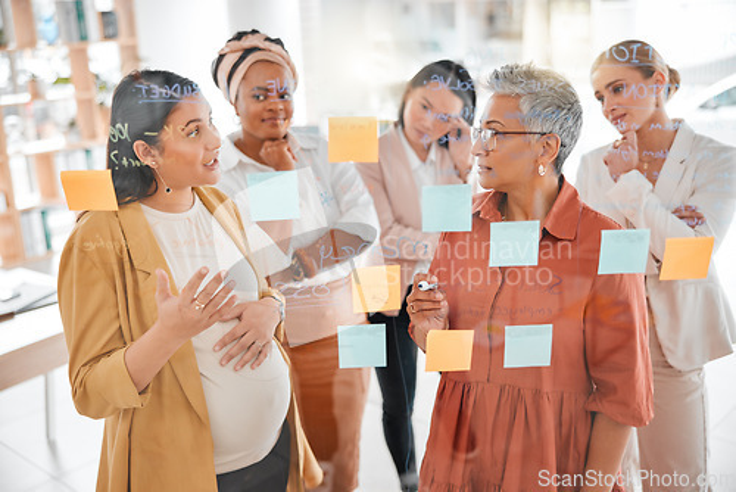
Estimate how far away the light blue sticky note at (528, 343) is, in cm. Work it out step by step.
Opposite edges: (504, 346), (552, 346)
True size ≈ 11.3 cm
Size in pixels = 552 − 504 = 48 px
Focal length ≈ 580 px
Distance = focal length × true size / size in pixels = 580 × 11.3 / 48 = 136.5 cm
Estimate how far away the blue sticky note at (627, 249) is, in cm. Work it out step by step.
Opposite edges: (599, 251), (649, 251)
True size ≈ 11.5 cm
Size in pixels = 649 − 599 = 50 px
Distance = focal length × true size / size in pixels = 580 × 11.5 / 50 = 133.4 cm
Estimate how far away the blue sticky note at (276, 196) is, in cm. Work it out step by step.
Opposite edges: (248, 196), (298, 196)
True size ≈ 11.3 cm
Size in pixels = 298 − 248 = 50 px
Distance = focal length × true size / size in pixels = 580 × 11.3 / 50 = 131.1 cm
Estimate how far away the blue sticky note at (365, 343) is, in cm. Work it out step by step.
Opposite edges: (337, 345), (386, 345)
True size ≈ 11.9 cm
Size in pixels = 386 − 337 = 49 px
Distance = focal length × true size / size in pixels = 580 × 11.9 / 49 = 140.9 cm
